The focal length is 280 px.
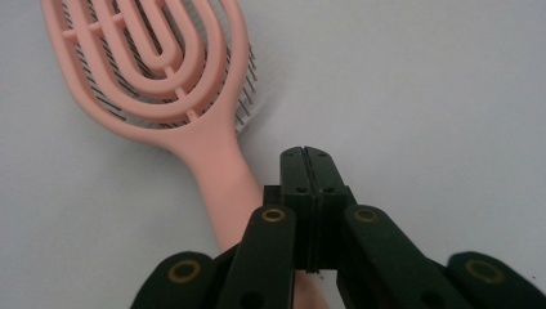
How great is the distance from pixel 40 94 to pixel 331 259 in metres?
0.160

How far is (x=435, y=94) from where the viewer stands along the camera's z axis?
0.138 meters

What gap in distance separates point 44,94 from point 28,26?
4.7cm

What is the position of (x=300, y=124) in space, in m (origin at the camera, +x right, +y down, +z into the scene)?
(0.013, -0.015, 0.134)

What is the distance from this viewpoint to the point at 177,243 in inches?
4.65

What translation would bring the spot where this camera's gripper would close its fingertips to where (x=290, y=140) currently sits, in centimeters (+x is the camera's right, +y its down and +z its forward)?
(-0.2, -1.4, 1.8)

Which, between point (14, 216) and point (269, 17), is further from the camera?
point (269, 17)

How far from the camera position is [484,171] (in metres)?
0.125

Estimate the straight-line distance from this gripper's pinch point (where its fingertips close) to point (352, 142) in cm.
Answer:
3.5

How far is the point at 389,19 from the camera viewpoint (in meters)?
0.152

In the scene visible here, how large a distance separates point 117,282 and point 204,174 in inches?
2.33

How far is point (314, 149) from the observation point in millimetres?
99

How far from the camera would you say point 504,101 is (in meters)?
0.136

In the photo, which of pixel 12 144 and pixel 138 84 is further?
pixel 12 144

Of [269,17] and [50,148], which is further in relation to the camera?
[269,17]

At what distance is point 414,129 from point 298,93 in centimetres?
5.8

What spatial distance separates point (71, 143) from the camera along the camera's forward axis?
5.23 inches

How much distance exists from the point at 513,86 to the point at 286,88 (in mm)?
113

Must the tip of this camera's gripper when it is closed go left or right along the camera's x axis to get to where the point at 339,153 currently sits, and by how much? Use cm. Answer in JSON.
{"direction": "right", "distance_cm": 2.1}

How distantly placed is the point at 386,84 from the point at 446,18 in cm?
5.5

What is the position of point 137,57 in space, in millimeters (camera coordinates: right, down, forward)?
(-49, -35, 101)

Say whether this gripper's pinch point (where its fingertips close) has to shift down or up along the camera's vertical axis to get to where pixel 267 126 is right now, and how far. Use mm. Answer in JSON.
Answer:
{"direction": "up", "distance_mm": 21}

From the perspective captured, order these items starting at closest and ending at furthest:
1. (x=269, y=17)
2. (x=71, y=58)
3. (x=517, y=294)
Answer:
(x=517, y=294)
(x=71, y=58)
(x=269, y=17)

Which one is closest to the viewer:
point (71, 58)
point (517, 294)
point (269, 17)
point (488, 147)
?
point (517, 294)

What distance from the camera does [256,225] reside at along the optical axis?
0.067 m

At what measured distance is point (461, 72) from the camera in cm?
14.1

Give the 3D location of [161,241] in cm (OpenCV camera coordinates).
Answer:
(-4.8, 3.7, 11.9)
